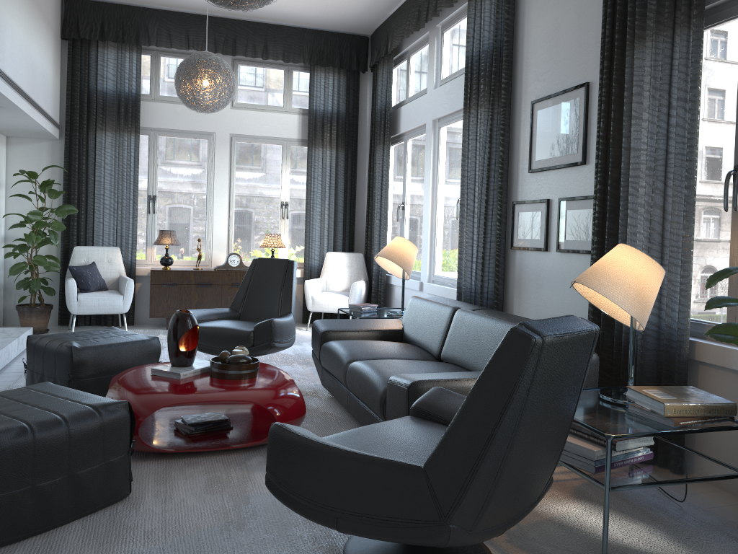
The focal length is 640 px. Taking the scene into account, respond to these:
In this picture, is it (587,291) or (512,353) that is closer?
(512,353)

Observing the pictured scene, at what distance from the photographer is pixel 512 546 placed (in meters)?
2.12

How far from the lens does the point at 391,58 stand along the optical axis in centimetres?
660

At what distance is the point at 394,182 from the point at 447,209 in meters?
1.44

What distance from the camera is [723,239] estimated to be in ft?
9.16

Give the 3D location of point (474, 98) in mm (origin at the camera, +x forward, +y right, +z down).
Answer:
(4734, 783, -1132)

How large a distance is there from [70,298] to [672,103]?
5.15m

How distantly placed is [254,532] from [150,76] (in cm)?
570

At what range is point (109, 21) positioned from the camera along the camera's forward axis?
21.2 ft

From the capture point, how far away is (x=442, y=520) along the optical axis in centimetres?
162

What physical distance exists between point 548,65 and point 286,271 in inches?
94.0

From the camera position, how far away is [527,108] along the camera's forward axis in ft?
13.9

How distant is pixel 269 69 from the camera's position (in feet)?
23.4

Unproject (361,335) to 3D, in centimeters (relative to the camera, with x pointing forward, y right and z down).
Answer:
(418, -5, 55)

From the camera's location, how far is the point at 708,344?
108 inches

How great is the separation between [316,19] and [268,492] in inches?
218

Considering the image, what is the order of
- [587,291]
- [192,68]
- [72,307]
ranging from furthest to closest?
[72,307] > [192,68] > [587,291]

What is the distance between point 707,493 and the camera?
8.72ft

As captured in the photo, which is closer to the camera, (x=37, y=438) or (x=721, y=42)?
(x=37, y=438)

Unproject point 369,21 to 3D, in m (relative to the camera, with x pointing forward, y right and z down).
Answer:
(6.83, 0.00, -2.46)

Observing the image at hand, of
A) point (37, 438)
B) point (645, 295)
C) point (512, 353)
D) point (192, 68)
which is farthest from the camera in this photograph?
point (192, 68)

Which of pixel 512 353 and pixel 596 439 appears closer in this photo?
pixel 512 353

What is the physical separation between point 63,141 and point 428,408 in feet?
18.4
